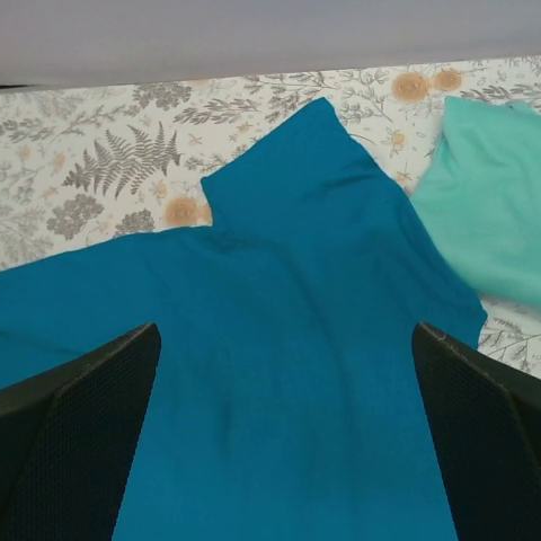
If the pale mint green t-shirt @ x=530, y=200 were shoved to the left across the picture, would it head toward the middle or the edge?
The middle
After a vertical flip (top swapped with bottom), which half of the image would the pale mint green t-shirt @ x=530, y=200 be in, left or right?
Right
